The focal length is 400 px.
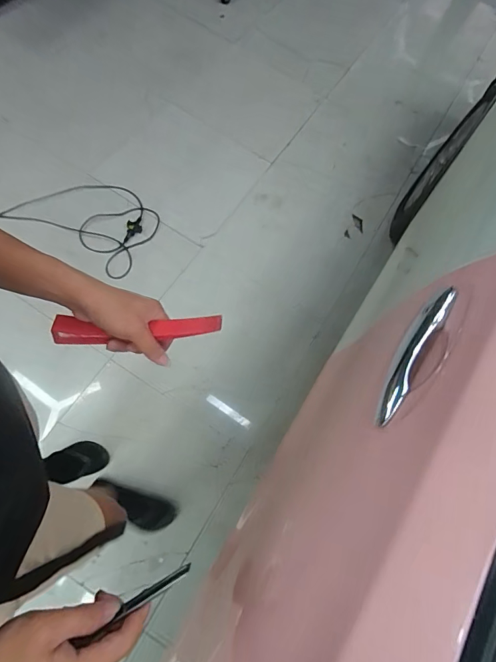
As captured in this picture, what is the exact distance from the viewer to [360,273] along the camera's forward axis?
1730mm

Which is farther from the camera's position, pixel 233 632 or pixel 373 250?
pixel 373 250

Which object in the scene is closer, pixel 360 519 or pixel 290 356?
pixel 360 519

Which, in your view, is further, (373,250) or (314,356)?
(373,250)

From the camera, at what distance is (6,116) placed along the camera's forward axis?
1703 mm

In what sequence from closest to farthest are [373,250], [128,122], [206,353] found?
[206,353] < [373,250] < [128,122]

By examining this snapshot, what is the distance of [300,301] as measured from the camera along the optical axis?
171.9 centimetres

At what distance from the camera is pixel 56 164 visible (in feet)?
5.652

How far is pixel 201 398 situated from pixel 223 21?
7.350 ft

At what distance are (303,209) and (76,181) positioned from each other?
1022mm

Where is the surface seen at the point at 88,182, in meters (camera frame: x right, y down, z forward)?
(-0.695, -0.648, 1.710)

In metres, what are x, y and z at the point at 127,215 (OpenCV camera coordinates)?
(-0.495, -0.475, 1.621)

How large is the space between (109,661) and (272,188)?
184.0 centimetres

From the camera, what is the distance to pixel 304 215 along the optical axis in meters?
1.859

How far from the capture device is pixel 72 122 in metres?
1.871

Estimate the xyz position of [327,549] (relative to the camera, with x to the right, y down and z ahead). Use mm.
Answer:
(227, 624, 1144)

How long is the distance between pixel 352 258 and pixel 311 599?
4.239ft

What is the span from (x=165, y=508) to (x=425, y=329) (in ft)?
3.416

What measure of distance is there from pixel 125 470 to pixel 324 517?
2.131ft

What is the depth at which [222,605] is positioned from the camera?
3.754 feet

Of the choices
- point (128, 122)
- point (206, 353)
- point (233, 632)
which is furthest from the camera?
point (128, 122)

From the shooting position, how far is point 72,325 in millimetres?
495

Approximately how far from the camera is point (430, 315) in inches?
22.73
